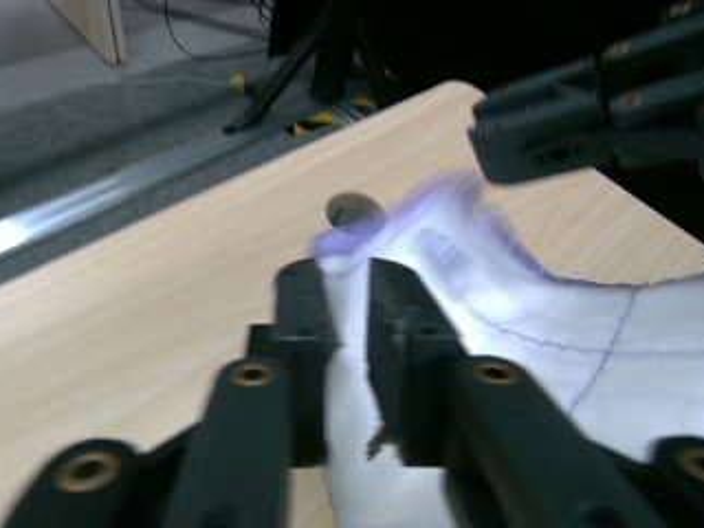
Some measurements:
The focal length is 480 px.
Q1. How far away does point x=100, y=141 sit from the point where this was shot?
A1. The camera is 117.6 cm from point x=100, y=141.

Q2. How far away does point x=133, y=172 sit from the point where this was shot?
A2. The camera is 112.8 cm from point x=133, y=172.

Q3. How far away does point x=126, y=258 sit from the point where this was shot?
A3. The camera is 31.2 cm from point x=126, y=258.

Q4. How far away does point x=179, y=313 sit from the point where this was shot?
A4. The camera is 29.8 cm from point x=179, y=313.

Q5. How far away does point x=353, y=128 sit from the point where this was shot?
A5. The camera is 45.0 cm from point x=353, y=128.

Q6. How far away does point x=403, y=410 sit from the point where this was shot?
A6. The camera is 7.1 cm from point x=403, y=410.

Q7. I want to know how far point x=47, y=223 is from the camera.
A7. Roughly 98.8 cm.

